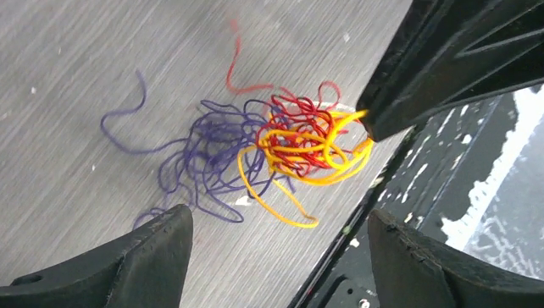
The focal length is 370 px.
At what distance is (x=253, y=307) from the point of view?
341 millimetres

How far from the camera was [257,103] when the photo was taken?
34.2 cm

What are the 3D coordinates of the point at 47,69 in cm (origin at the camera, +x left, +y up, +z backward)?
(17.5, 6.6, -29.4)

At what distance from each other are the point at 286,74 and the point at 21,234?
25.9cm

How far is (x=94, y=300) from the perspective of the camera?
0.073 metres

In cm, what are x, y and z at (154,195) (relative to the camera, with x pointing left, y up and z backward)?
(10.0, -3.6, -31.6)

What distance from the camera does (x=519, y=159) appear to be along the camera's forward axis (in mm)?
429

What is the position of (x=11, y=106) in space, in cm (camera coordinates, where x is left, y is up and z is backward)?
(20.0, 3.6, -28.7)

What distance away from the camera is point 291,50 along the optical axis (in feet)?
1.150

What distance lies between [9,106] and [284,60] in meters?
0.227

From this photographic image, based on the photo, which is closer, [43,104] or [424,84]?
[424,84]

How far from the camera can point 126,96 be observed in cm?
31.0

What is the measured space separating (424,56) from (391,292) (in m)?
0.074

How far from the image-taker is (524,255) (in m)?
0.432

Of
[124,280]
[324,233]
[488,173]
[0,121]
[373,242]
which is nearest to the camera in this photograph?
[124,280]

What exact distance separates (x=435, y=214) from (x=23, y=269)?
1.283ft

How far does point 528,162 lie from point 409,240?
1.412 feet

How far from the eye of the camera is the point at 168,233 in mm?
118

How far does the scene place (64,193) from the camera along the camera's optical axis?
29.7 centimetres

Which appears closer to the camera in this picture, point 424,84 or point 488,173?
point 424,84

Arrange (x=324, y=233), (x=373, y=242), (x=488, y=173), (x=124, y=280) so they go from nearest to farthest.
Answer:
(x=124, y=280)
(x=373, y=242)
(x=324, y=233)
(x=488, y=173)

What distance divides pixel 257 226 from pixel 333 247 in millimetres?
84

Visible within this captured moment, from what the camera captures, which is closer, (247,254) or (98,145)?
(98,145)
